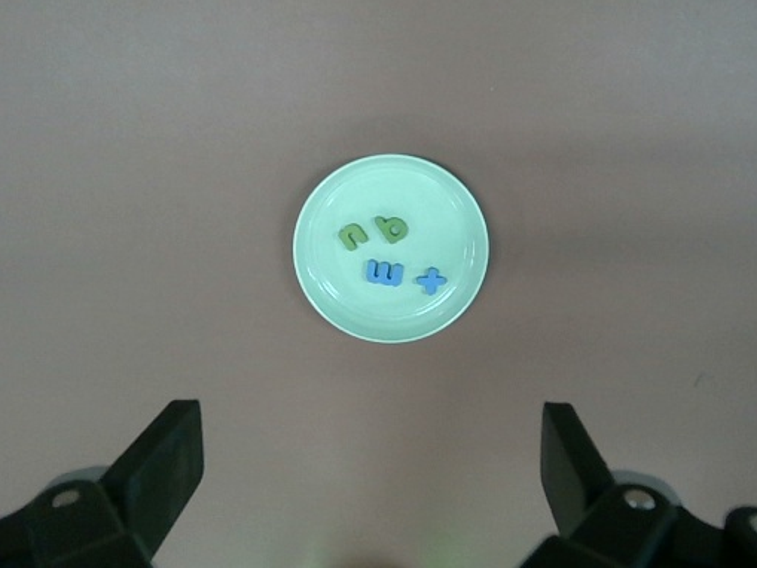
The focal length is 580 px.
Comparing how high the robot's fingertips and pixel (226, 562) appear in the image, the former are higher.
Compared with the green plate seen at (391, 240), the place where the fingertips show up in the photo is lower.
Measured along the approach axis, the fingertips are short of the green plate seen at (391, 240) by 45cm.
